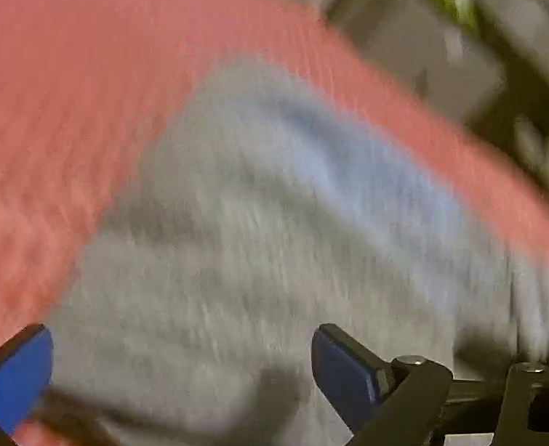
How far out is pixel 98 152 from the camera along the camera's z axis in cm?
27.5

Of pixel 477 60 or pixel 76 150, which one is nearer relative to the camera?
pixel 76 150

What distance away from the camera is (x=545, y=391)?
87mm

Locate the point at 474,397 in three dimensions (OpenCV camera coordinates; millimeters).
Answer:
(38, 32, 92)

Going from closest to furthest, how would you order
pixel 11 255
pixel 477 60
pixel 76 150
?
pixel 11 255, pixel 76 150, pixel 477 60

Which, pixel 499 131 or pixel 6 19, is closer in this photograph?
pixel 6 19

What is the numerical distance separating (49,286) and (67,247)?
23 mm

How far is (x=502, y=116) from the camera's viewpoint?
5.265 feet

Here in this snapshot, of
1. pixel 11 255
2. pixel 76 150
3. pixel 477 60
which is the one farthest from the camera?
pixel 477 60

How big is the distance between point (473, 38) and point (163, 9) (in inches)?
49.49

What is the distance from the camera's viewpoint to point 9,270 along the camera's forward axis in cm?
20.3

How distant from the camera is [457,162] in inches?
24.20

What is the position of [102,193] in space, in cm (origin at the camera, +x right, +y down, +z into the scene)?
(-8.5, -1.4, 25.9)

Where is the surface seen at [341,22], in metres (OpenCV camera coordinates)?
(0.228, -0.631, 1.651)

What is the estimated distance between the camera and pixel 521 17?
1394 millimetres

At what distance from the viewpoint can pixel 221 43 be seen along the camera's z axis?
441mm

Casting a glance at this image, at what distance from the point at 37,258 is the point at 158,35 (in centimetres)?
23.7

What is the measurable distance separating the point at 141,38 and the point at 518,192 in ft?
1.851

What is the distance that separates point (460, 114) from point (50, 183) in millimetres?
1530

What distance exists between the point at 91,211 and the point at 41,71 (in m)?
0.103

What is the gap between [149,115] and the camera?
0.321 meters

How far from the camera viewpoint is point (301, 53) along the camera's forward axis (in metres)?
0.532

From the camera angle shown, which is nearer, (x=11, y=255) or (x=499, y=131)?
(x=11, y=255)
